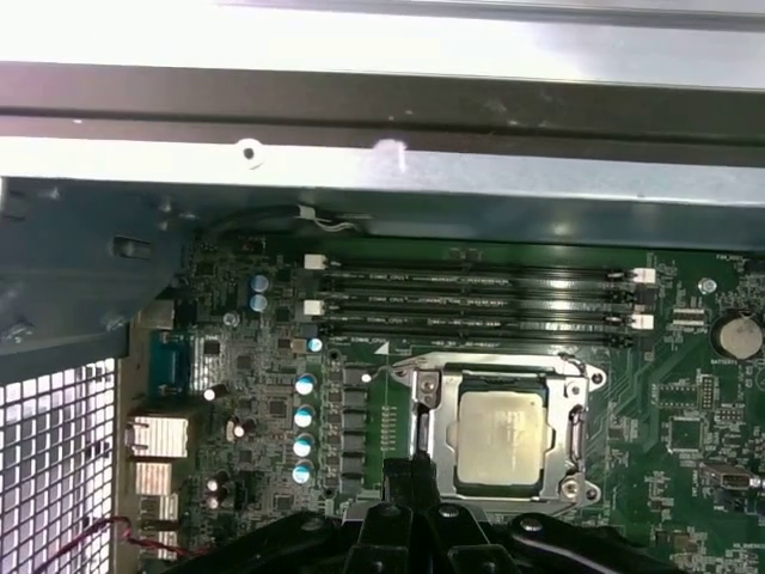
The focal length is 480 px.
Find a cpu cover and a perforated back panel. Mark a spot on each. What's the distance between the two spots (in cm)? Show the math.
Cpu cover: pixel (570, 434), depth ≈ 22.0 cm
Perforated back panel: pixel (54, 468), depth ≈ 15.4 cm
Difference in the image plane ≈ 19.6 cm
Depth difference = 22.0 − 15.4 = 6.6 cm
Straight-line distance = √(difference in the image plane² + depth difference²) = √(19.6² + 6.6²) = 20.7 cm
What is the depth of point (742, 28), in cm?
25.2
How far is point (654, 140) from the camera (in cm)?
7.7
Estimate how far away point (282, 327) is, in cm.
22.6
